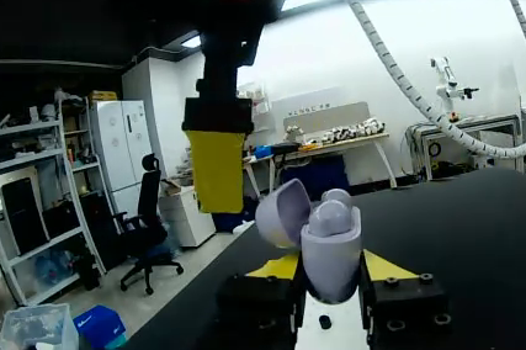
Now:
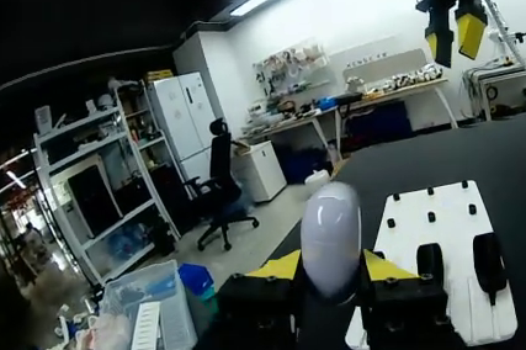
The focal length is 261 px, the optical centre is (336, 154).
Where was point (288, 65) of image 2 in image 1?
hidden
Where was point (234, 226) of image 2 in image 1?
[158, 269]
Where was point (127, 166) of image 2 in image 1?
[60, 187]
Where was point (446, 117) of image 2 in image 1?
[385, 173]
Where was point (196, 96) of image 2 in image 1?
[136, 126]
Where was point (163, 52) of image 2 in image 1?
[112, 72]
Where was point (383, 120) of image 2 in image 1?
[319, 173]
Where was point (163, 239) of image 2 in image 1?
[87, 272]
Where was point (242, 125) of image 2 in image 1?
[177, 163]
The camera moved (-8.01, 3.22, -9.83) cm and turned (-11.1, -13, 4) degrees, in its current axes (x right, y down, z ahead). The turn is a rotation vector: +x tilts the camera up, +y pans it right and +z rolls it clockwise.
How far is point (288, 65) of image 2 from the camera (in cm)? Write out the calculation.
Match in image 1: hidden, so can't triangulate
Estimated depth ≈ 341.8 cm
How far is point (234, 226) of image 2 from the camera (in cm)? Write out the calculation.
Match in image 1: (158, 269)
Lens distortion: too large to triangulate
Estimated depth ≈ 250.7 cm
